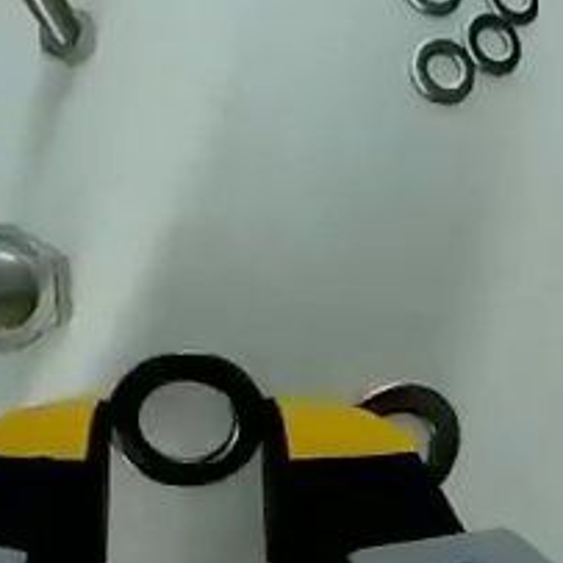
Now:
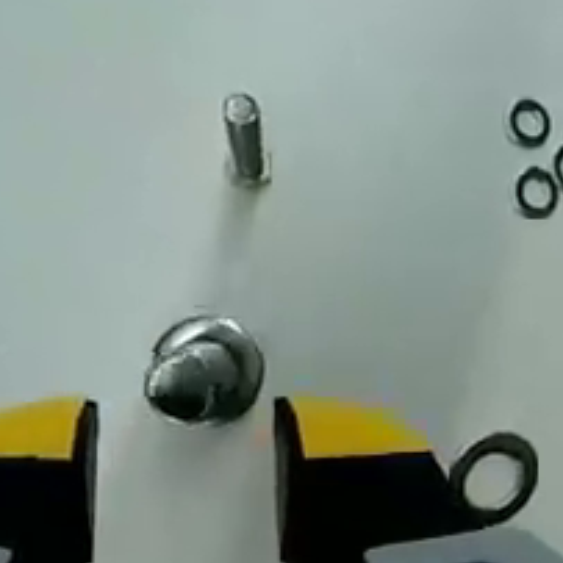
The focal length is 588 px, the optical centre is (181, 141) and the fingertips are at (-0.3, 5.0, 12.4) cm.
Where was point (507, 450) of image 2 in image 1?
[420, 411]
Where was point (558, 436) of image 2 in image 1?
[480, 382]
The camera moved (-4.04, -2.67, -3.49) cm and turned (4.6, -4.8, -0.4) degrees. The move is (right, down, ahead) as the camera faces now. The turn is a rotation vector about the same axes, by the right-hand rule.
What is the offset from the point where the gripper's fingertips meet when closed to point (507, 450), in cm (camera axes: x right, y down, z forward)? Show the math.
Same point in image 1: (420, 411)
Lens distortion: too large to triangulate
Depth by eye ≈ 16.1 cm
Right of the camera ≈ 11.4 cm
Down from the camera ≈ 10.8 cm
From the fingertips = (right, down, depth) - fingertips = (11.4, 10.8, 16.1) - (-0.3, 5.0, 12.4) = (11.7, 5.8, 3.7) cm
Between the fingers? no
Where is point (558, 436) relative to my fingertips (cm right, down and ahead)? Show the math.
Same point in image 1: (480, 382)
Lens distortion: too large to triangulate
Depth by eye ≈ 15.9 cm
Right of the camera ≈ 13.6 cm
Down from the camera ≈ 10.6 cm
From the fingertips = (right, down, depth) - fingertips = (13.6, 10.6, 15.9) - (-0.3, 5.0, 12.4) = (13.9, 5.6, 3.5) cm
Between the fingers? no
